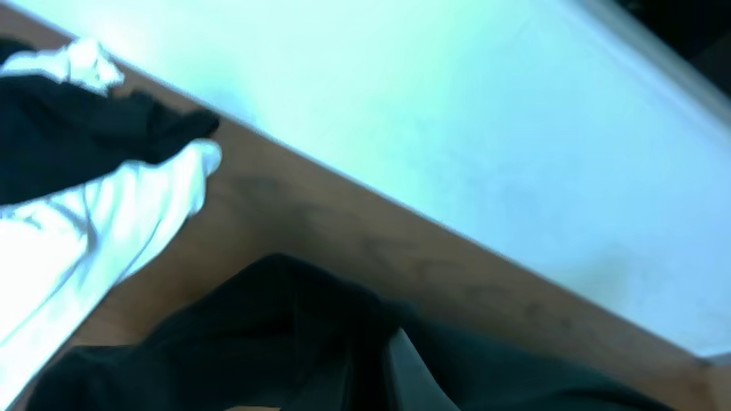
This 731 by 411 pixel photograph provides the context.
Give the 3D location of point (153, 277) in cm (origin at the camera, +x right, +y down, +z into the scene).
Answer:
(-22.8, 7.6, 39.0)

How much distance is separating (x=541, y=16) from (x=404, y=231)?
1.147ft

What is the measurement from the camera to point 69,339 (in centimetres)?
32.9

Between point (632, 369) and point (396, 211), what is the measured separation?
0.573 m

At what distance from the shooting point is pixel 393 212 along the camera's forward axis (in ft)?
2.018

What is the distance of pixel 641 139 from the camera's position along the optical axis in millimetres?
467

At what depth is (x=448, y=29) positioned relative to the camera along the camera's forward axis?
0.404 m

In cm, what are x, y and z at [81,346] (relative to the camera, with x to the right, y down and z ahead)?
(-23.8, 11.6, 30.4)

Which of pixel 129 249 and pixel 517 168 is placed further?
pixel 517 168

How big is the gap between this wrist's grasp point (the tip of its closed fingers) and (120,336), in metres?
0.358

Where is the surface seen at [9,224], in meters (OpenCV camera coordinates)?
(-0.304, 0.016, 0.311)

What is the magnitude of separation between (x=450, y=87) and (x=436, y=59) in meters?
0.040

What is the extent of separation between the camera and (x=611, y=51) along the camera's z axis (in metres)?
0.396

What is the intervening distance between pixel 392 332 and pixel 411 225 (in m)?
0.542

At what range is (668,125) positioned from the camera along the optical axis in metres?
0.446

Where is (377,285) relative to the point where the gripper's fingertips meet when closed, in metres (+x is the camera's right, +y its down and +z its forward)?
(0.013, 0.079, 0.431)

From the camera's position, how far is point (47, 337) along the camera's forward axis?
31.0cm

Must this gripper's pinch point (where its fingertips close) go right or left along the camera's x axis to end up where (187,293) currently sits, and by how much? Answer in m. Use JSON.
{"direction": "left", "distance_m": 0.195}

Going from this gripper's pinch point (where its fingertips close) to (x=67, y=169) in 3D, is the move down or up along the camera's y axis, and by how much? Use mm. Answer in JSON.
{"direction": "up", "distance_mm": 69}

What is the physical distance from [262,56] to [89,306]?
0.333 metres

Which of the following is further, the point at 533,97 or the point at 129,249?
the point at 533,97

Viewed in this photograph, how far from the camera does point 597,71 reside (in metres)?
0.412

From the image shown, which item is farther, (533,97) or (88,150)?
(533,97)

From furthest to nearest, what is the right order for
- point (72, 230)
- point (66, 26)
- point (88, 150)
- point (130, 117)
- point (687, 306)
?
point (687, 306)
point (66, 26)
point (130, 117)
point (88, 150)
point (72, 230)

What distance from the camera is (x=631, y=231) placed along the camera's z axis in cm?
59.2

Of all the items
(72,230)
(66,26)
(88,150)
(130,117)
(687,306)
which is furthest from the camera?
(687,306)

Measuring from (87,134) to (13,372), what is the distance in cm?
22.1
